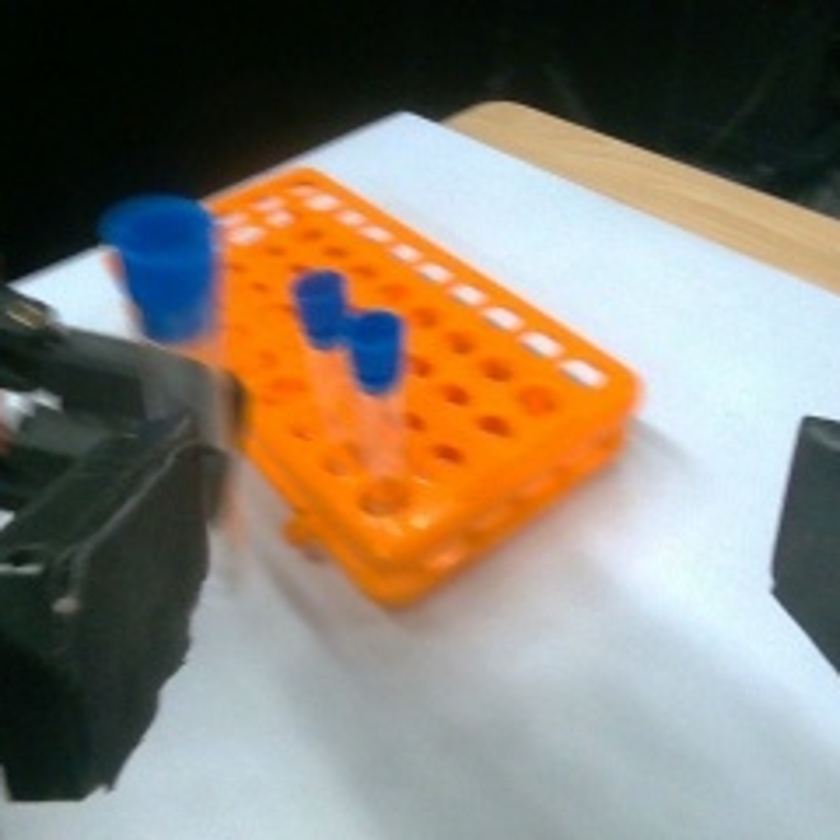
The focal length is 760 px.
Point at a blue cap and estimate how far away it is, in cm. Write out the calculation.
Pixel: (155, 229)
Edges: (126, 284), (212, 245)
Span in pixels = sqrt((212 - 126)**2 + (284 - 245)**2) = 94 px
Actual span ~ 1.5 cm
Distance from the camera = focal length * actual span / span in pixels = 760 * 1.5 / 94 = 12.1 cm
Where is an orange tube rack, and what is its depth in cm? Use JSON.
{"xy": [523, 397], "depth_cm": 28.1}
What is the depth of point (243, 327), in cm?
32.3
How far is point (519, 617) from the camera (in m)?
0.27
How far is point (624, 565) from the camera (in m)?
0.28
